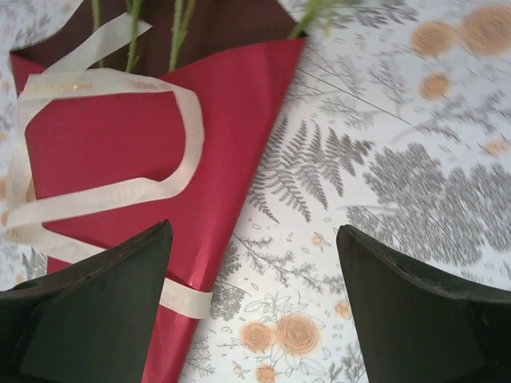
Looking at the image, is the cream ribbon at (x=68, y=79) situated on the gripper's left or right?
left
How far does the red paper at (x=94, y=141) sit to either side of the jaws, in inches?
left 6.1 inches
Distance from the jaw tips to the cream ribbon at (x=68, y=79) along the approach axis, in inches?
roughly 7.9 inches
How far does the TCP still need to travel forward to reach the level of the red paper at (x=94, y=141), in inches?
roughly 5.8 inches
